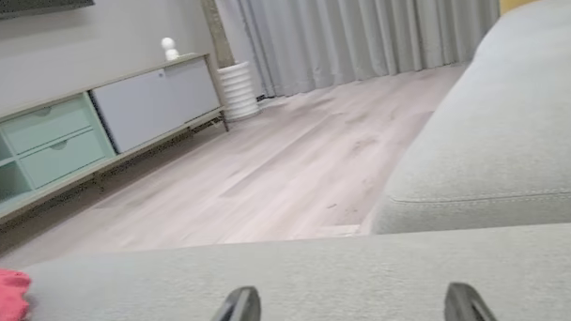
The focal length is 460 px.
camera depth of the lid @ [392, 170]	Not in frame.
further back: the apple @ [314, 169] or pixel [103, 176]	No apple visible.
pixel [153, 317] distance from pixel [483, 15]	11.2 feet.
pixel [530, 98] camera range	2.1 feet.
low TV cabinet visible	Yes.
